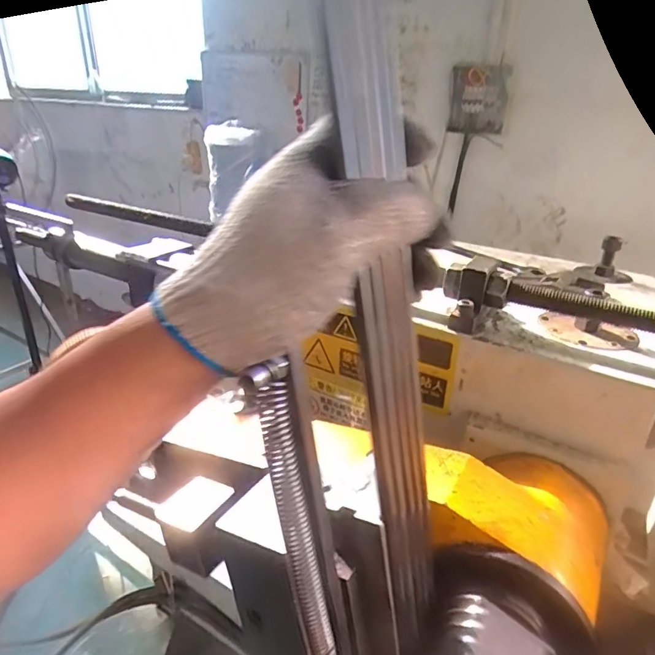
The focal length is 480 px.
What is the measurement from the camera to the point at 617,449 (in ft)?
1.434

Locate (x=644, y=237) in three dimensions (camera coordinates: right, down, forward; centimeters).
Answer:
(97.9, -28.0, 148.2)

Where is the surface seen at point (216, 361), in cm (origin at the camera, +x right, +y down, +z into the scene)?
(-5.1, 1.6, 22.2)

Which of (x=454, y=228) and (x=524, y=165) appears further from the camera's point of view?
(x=454, y=228)

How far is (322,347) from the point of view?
0.577 metres

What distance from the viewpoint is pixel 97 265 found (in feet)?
3.350

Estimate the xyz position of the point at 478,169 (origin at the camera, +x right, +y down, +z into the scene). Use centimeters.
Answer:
(53.2, -55.8, 169.3)

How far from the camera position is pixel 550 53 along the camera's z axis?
147.7 centimetres

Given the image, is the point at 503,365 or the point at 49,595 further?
the point at 49,595

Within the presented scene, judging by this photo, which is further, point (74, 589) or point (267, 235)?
point (74, 589)

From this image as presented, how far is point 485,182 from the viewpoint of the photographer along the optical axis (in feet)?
5.574

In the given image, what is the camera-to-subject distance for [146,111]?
6.901 ft

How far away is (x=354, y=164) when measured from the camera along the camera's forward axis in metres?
0.232

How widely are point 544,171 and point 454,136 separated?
32.4 cm

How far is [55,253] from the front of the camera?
1.027 m

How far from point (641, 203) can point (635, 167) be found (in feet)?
0.362

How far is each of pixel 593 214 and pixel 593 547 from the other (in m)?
1.421

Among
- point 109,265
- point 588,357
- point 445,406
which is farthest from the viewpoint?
point 109,265

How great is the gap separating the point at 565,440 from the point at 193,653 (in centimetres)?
115.7

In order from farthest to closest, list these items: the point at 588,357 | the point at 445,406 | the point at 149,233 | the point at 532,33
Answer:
the point at 532,33, the point at 149,233, the point at 445,406, the point at 588,357

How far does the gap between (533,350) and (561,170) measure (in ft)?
4.422

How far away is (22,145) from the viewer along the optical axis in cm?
211.6

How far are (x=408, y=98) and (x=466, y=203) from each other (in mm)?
437
